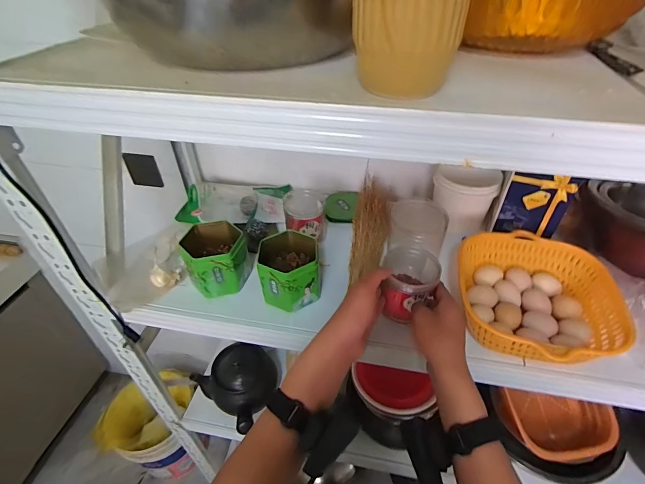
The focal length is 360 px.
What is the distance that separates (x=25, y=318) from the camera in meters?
1.155

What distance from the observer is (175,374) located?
1290 mm

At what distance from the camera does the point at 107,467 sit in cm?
131.0

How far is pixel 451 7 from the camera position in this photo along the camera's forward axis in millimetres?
276

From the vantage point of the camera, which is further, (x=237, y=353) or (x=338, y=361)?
(x=237, y=353)

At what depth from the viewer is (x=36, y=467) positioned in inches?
49.21

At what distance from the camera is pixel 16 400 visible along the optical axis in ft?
3.782

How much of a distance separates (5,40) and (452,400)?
65.3 cm

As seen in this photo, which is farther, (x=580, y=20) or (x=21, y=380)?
(x=21, y=380)

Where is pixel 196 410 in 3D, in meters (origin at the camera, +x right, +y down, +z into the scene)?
(-0.321, 0.429, 0.906)

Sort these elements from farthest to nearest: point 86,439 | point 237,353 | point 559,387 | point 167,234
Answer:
point 86,439, point 237,353, point 167,234, point 559,387

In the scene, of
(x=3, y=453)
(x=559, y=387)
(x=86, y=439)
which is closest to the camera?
(x=559, y=387)

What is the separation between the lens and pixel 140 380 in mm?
777

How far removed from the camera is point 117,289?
62.3 centimetres

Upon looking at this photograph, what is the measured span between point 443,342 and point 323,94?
1.320 feet

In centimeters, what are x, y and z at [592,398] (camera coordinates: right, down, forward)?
(40.4, 23.4, 51.5)

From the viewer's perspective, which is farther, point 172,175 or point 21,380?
point 21,380

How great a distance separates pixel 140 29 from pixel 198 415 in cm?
84.8

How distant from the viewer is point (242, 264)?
24.27 inches

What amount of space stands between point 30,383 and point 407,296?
4.417 feet

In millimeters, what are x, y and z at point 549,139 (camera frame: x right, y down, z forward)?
(190, -85, 295)

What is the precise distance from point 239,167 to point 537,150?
0.758 metres

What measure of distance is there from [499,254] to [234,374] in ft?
2.148
